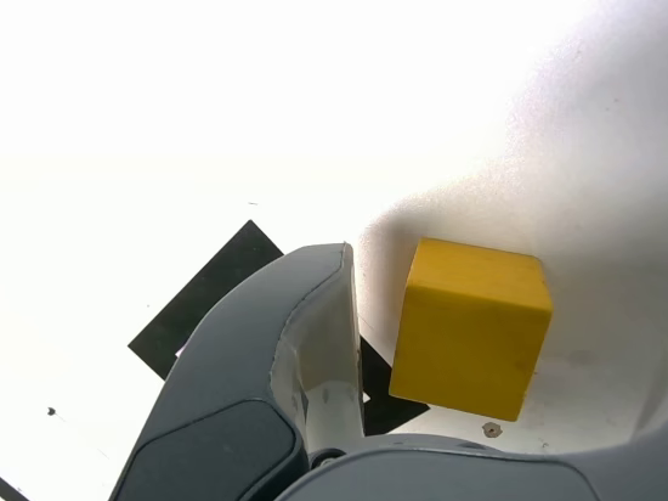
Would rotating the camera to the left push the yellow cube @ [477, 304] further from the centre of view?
yes
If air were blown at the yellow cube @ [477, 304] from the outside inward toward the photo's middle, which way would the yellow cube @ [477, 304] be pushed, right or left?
left
